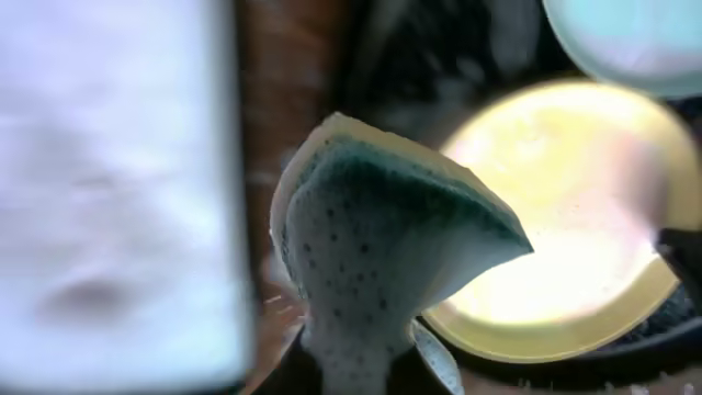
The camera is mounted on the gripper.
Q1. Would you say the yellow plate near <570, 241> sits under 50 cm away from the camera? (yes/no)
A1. Yes.

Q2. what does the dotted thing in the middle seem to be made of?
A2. soft, spongy foam

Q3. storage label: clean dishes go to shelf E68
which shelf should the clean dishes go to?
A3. shelf E68

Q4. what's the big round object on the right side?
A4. a plate

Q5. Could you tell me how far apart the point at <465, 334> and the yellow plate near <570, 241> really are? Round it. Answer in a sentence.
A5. The distance of the point at <465, 334> from the yellow plate near <570, 241> is about 10 cm.

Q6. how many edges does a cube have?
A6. twelve

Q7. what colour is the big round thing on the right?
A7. it's yellow.

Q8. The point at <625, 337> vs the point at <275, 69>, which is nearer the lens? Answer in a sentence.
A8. Comparing how far the point at <625, 337> and the point at <275, 69> are from the camera, the nearer is the point at <275, 69>.

